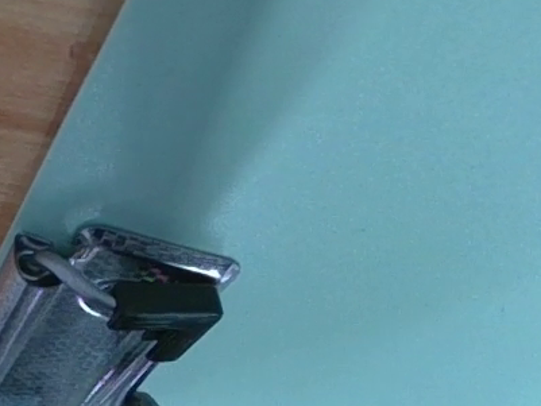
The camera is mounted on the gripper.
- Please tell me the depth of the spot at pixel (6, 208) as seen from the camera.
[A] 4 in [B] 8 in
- [A] 4 in
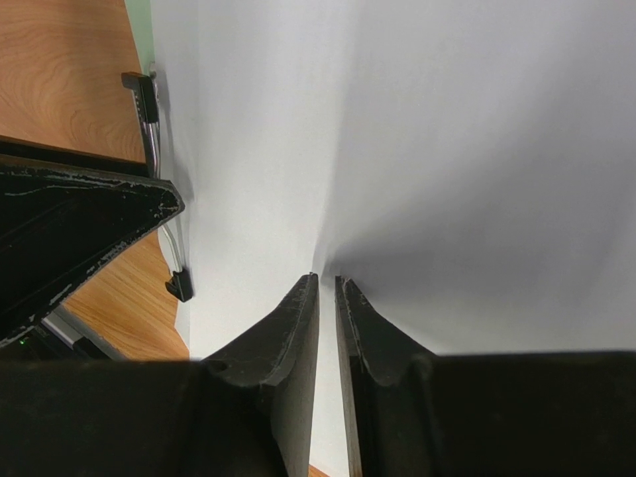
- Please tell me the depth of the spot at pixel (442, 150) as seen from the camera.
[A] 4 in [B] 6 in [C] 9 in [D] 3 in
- [A] 4 in
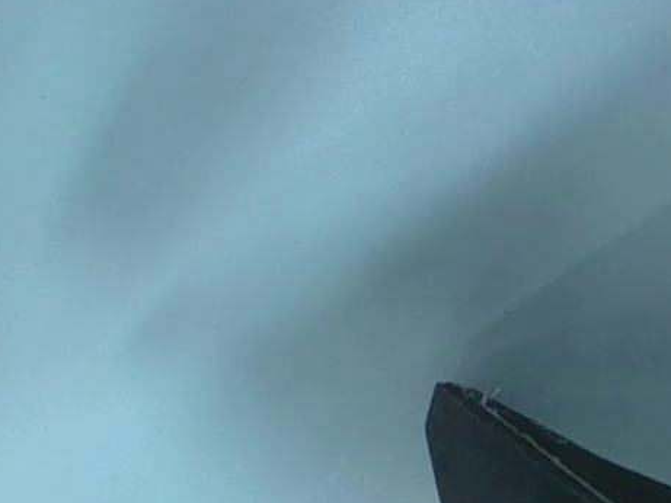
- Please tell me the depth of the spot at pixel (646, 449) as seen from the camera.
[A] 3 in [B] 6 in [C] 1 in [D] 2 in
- [B] 6 in
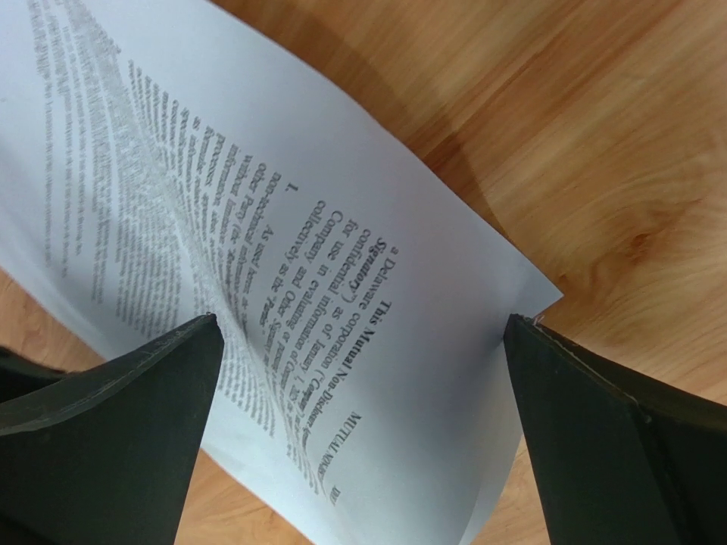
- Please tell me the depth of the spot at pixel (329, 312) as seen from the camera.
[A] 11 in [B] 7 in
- [B] 7 in
